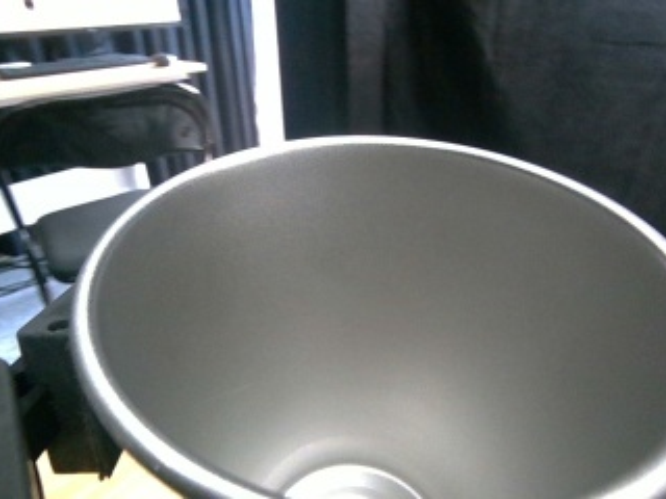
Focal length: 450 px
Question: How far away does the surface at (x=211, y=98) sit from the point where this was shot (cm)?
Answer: 200.8cm

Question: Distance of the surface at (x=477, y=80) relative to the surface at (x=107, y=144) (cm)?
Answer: 91.5cm

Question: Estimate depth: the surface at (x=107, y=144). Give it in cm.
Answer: 87.6cm

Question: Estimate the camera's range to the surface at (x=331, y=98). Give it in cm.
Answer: 142.5cm

